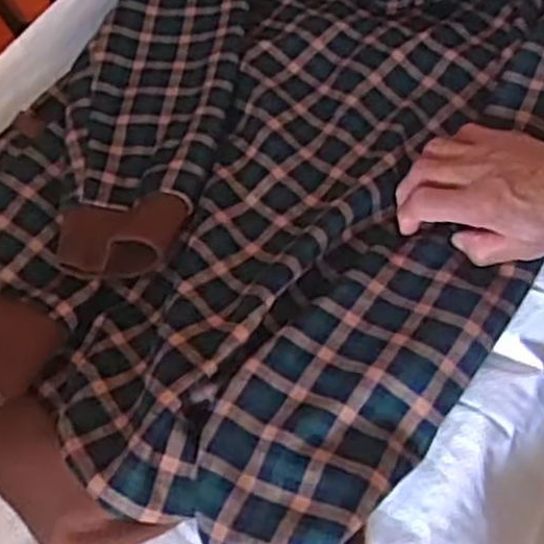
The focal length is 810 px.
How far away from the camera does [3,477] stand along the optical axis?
55.6 cm

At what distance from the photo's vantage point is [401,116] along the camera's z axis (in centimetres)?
63.0

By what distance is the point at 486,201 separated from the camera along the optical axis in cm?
51.7

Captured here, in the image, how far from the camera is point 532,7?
0.62 meters

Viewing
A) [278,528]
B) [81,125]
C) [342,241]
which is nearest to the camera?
[278,528]

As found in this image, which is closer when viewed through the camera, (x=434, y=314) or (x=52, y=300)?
(x=434, y=314)

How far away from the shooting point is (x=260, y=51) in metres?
0.68

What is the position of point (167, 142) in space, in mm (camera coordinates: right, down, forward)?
(-82, -103, 649)

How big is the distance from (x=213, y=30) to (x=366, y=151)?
0.617 feet

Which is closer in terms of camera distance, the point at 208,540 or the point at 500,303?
the point at 208,540

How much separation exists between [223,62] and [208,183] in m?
0.12

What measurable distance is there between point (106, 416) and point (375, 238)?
8.50 inches

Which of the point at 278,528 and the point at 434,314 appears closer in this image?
the point at 278,528

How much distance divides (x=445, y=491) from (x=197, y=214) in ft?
0.86

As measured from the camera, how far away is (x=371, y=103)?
63.5 cm

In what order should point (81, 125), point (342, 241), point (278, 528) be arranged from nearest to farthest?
1. point (278, 528)
2. point (342, 241)
3. point (81, 125)

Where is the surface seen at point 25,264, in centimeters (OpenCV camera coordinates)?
(-18.1, -0.8, 63.1)

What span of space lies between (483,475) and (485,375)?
6.0cm

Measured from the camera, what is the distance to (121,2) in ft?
2.33

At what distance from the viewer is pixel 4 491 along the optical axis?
1.816 feet

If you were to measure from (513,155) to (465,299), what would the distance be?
102 millimetres

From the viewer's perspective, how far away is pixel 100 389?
0.54 metres

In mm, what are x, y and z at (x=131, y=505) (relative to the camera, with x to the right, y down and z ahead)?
(-76, 127, 480)
